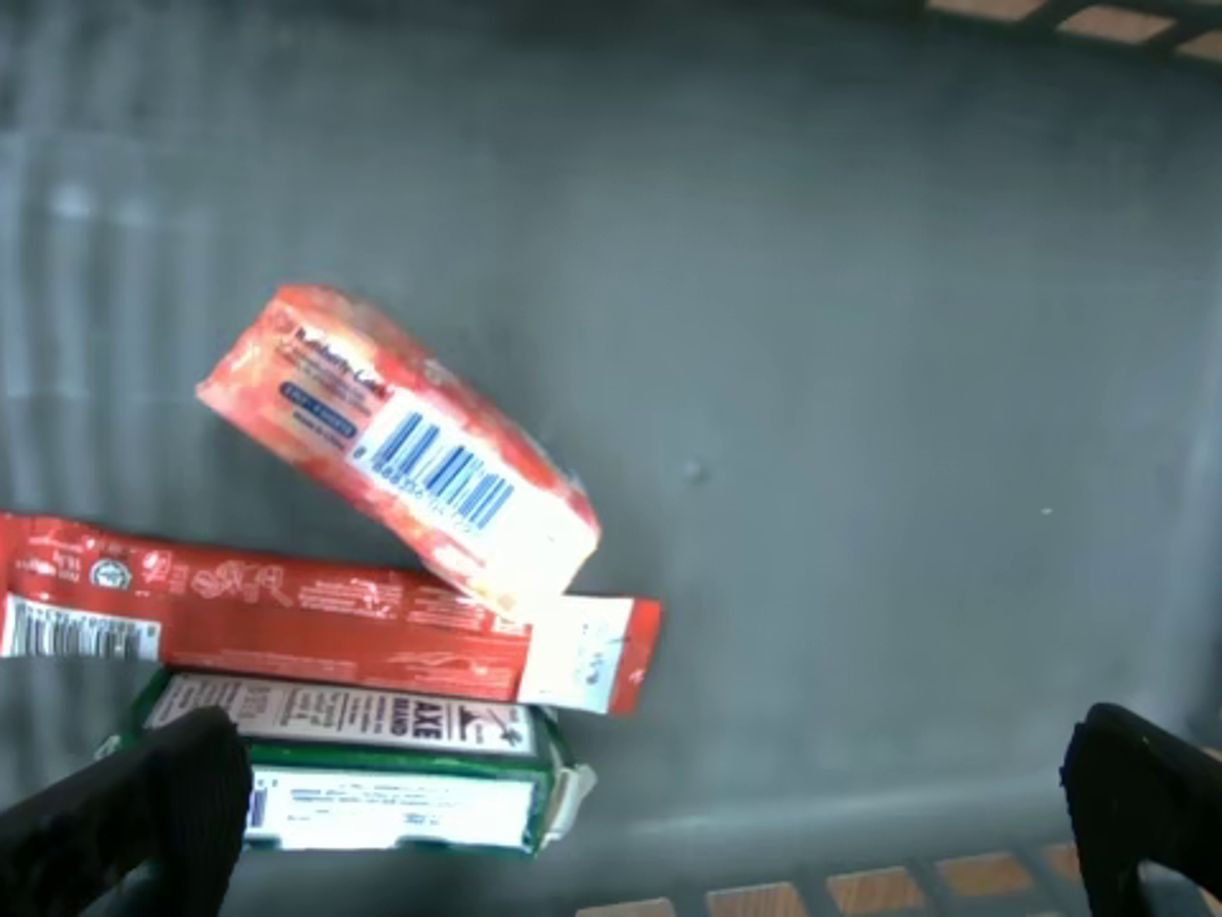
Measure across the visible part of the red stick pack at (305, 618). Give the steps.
Physical size ≈ 2.8 cm
Opposite edges: (298, 678), (313, 562)
Apparent size = sqrt((313 - 298)^2 + (678 - 562)^2) = 117 px
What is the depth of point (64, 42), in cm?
16.9
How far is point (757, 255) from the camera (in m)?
0.214
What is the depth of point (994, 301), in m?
0.234
